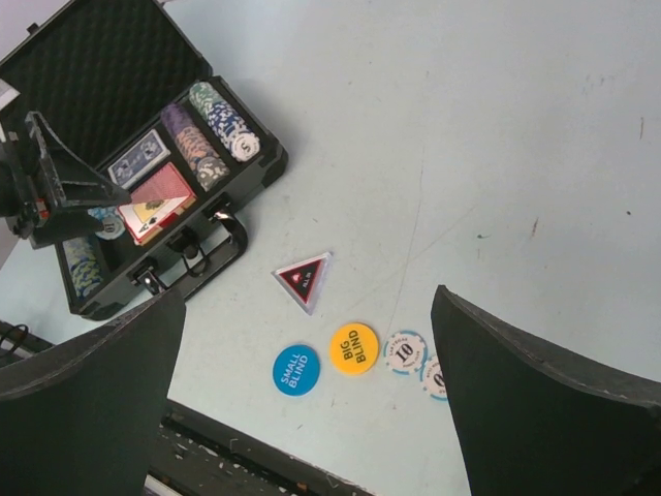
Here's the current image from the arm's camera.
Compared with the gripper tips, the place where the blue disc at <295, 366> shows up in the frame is lower.
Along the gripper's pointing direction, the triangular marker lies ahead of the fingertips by 21 centimetres.
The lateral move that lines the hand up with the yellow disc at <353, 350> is 4 centimetres to the right.
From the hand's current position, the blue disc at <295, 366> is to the left.
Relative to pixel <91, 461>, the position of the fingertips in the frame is higher.
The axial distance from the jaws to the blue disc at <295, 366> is 11 centimetres.
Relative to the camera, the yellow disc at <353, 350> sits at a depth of 43 centimetres.
